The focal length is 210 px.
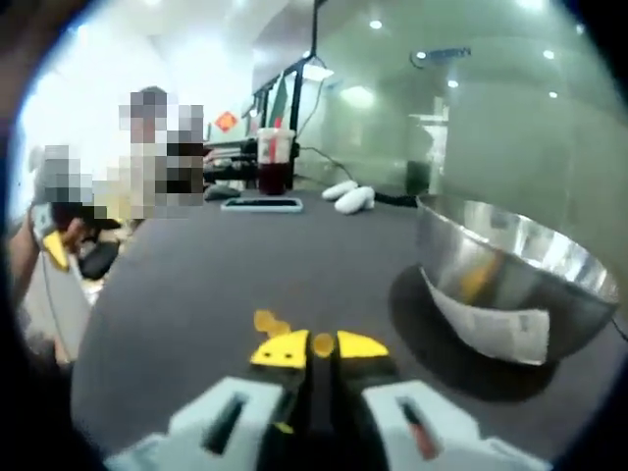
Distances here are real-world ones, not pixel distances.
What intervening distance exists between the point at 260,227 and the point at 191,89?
317.5 centimetres

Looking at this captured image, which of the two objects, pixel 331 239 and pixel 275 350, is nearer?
pixel 275 350

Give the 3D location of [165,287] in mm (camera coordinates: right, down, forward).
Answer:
(-146, 46, 146)

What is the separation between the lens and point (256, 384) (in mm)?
54

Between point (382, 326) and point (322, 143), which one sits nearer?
point (382, 326)

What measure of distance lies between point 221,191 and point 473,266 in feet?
1.686

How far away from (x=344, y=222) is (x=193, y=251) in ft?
0.815

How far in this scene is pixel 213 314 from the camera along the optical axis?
0.429 feet

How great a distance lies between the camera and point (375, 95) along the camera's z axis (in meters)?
0.666

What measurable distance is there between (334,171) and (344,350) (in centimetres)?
99.9

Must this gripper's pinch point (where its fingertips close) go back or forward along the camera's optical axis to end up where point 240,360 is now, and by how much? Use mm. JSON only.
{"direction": "back", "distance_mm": 28}

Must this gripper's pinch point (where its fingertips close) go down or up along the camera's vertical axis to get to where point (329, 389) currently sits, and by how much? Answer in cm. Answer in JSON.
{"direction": "down", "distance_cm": 2.6}

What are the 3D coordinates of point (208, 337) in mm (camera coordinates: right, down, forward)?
(-76, 66, 110)

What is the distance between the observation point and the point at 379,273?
0.209 meters

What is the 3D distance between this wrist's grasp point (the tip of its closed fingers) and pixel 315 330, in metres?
0.018

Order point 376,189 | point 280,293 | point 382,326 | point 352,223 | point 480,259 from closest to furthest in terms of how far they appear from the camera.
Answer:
1. point 480,259
2. point 382,326
3. point 280,293
4. point 352,223
5. point 376,189

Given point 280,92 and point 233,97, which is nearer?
point 280,92

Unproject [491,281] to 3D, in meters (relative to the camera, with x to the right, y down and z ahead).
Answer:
(0.069, 0.018, 0.062)

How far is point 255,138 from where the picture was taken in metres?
0.591

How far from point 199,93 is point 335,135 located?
8.476 ft

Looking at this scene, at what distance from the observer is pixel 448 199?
0.539 feet

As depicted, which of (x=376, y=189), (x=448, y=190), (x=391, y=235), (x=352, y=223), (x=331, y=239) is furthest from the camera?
(x=376, y=189)

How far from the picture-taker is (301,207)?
0.396m

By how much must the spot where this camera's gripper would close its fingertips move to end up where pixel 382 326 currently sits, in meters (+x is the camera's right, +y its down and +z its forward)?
(0.032, 0.009, 0.009)

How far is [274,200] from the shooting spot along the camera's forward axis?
1.481 feet

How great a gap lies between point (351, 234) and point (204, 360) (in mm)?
259

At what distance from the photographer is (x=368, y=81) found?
0.672 metres
